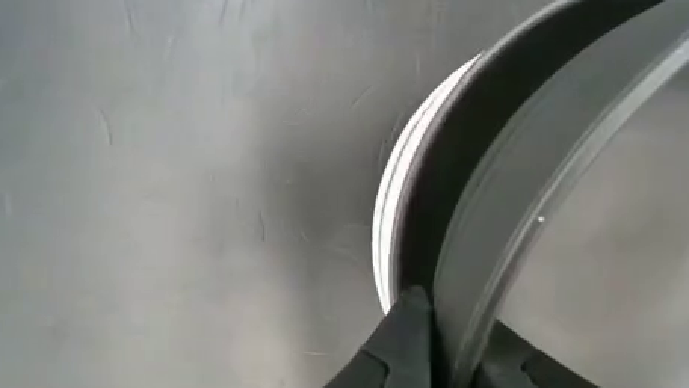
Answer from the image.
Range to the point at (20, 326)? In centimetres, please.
23.1cm.
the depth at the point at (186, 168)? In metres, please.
0.232m.
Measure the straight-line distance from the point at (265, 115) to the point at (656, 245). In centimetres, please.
17.0cm.
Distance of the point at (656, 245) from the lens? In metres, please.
0.129m.
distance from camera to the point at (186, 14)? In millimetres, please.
228mm.
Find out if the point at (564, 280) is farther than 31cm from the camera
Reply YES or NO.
NO.
